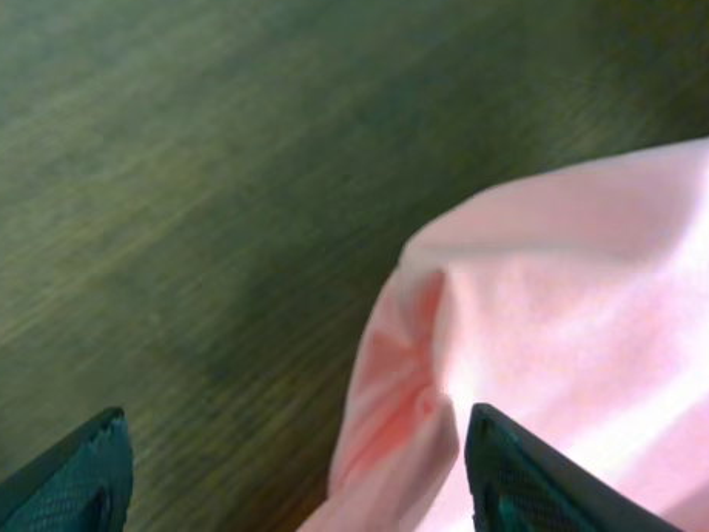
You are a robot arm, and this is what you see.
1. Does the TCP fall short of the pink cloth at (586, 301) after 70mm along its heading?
No.
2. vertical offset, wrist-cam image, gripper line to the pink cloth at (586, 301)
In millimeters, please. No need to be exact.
Up by 5mm.
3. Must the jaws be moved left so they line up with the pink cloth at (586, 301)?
No.
